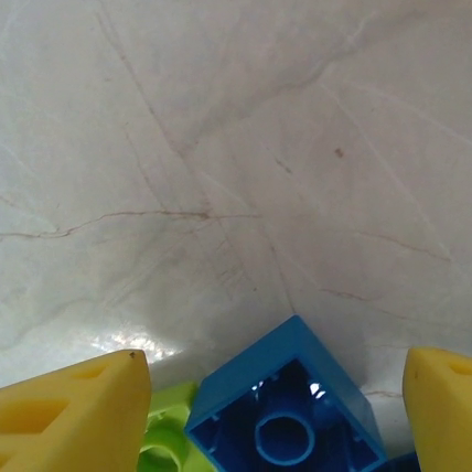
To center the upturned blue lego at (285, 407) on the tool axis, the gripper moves 0.2 centimetres to the right and 0.8 centimetres down.
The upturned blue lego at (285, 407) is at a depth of 9.4 centimetres.
